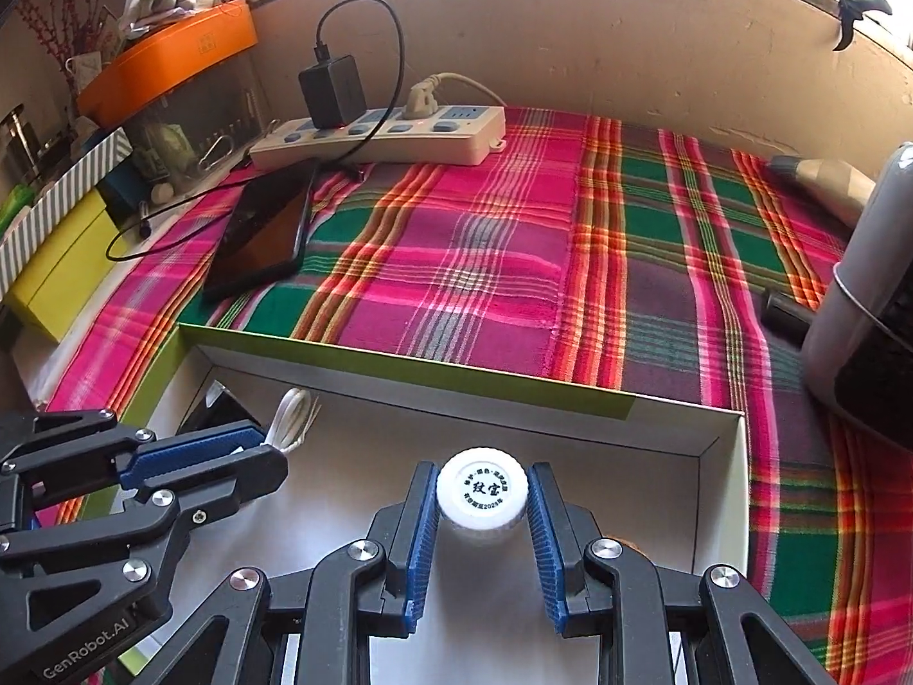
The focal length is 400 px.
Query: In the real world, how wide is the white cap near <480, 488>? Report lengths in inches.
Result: 1.0 in
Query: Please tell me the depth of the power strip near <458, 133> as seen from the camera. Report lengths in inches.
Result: 9.8 in
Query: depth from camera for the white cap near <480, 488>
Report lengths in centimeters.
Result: 11.1 cm
